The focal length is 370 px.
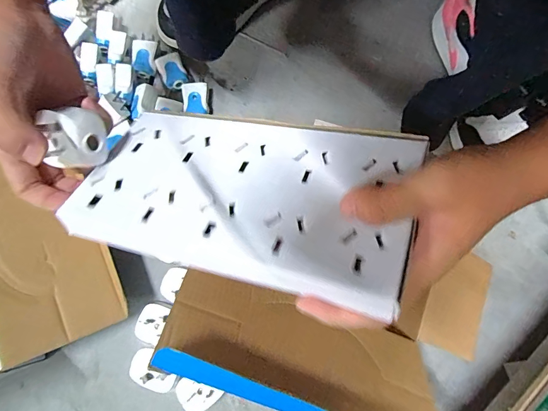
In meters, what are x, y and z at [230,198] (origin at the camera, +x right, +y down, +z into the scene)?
(-0.026, -0.004, 0.224)

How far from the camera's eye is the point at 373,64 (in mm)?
488

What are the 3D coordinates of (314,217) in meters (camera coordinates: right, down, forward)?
(0.023, 0.007, 0.206)

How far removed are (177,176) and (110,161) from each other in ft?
0.18

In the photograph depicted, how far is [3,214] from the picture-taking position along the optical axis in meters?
0.37

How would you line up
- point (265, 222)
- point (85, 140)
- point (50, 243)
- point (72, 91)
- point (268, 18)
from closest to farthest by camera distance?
point (265, 222) < point (85, 140) < point (72, 91) < point (50, 243) < point (268, 18)

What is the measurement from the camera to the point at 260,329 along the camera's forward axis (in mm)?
267

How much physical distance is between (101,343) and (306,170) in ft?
1.03

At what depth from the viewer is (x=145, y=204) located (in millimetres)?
231

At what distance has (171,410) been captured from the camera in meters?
0.38

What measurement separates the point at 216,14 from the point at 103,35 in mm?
181

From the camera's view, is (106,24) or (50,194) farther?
(106,24)

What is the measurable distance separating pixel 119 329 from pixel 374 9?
515 mm

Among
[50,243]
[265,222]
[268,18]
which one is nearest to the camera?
[265,222]

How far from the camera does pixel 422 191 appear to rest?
0.584 feet

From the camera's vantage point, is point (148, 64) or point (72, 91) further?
point (148, 64)

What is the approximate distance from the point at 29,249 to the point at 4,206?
5.1 centimetres

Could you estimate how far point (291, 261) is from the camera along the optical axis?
19.1 cm

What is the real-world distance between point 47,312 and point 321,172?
302mm

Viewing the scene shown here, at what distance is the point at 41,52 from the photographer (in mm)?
238

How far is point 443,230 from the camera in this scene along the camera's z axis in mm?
191

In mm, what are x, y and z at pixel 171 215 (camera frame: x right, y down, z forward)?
(-63, 6, 225)
